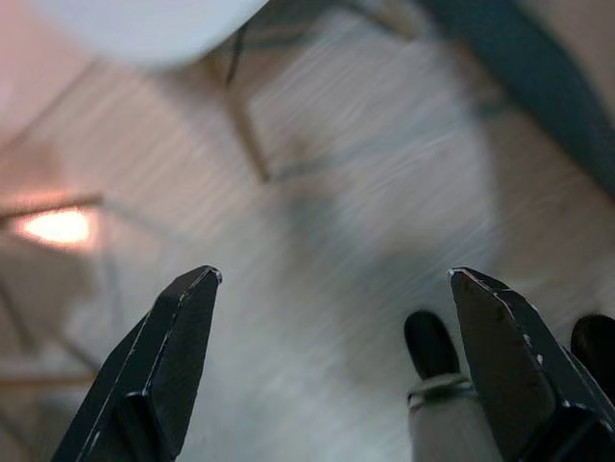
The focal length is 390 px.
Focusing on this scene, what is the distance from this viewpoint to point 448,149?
0.62 metres

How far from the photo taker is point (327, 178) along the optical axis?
0.65m

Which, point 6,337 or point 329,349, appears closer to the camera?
point 329,349

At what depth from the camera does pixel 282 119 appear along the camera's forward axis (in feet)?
2.21

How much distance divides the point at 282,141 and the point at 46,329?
665mm

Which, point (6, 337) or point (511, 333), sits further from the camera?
point (6, 337)

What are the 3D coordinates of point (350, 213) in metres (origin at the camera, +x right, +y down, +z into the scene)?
(0.066, -0.027, 0.646)

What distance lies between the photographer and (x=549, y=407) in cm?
6.6

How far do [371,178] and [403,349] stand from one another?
0.28m

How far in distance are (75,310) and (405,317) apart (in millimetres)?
687

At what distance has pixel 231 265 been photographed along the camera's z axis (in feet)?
2.29

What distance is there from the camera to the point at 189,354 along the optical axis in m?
0.09

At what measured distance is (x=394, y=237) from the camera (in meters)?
0.63

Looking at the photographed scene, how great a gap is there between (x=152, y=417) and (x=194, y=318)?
0.083 feet

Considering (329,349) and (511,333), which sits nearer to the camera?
(511,333)

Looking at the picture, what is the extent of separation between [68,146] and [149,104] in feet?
0.70

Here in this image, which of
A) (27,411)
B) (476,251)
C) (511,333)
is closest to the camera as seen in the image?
(511,333)

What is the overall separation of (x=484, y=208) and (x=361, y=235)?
0.653ft

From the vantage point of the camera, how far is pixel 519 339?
7.7 centimetres

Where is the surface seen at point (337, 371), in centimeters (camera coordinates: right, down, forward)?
(4.6, 23.5, 64.8)

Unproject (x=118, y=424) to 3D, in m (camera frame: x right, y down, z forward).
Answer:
(-0.032, 0.033, 0.065)

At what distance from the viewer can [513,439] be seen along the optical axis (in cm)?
7.6

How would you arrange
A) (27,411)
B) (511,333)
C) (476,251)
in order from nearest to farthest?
(511,333) → (476,251) → (27,411)
